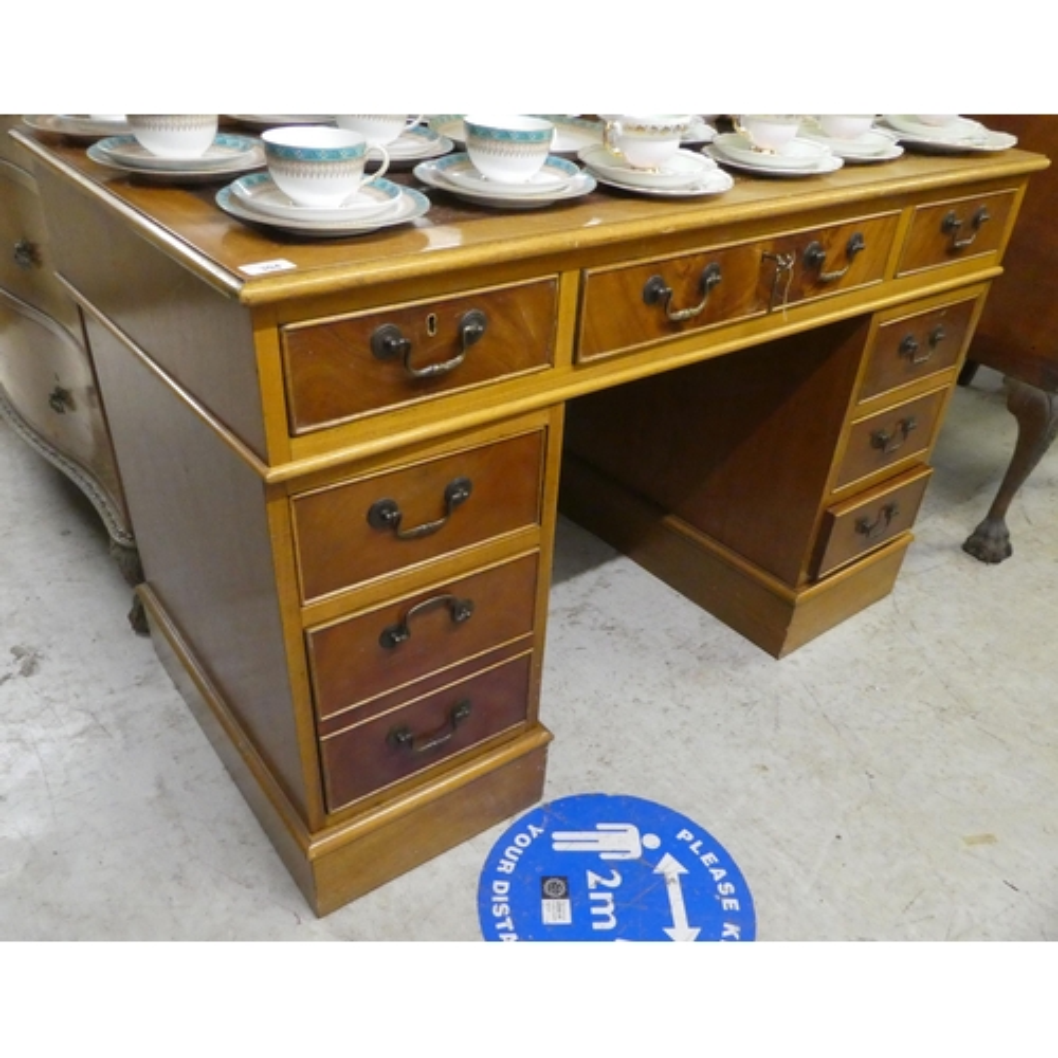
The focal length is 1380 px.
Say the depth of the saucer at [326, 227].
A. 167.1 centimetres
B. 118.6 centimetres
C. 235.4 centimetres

B

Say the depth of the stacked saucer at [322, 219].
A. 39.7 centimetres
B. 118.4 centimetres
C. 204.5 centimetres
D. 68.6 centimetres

B

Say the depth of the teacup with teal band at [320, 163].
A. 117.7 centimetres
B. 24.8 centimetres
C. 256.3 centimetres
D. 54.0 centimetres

A

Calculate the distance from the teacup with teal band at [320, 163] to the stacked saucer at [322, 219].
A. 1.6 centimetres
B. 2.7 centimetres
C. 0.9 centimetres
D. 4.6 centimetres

D

